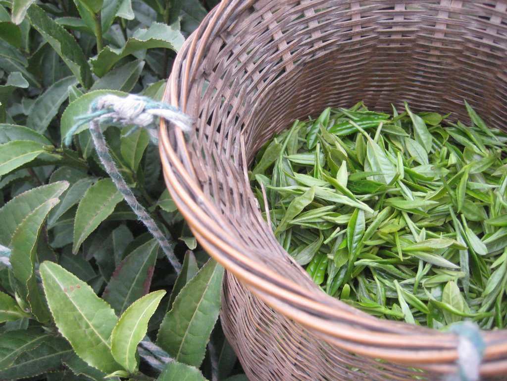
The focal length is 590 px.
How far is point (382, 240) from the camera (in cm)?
38.5
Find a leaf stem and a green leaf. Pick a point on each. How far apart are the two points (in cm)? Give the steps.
Leaf stem: pixel (99, 31), depth ≈ 45.0 cm
Green leaf: pixel (80, 316), depth ≈ 34.9 cm
Difference across the image ≈ 19.7 cm
Depth difference = 45.0 − 34.9 = 10.1 cm
Distance = √(difference across the image² + depth difference²) = √(19.7² + 10.1²) = 22.1 cm
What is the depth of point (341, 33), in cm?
42.6
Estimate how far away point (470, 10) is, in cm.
41.8
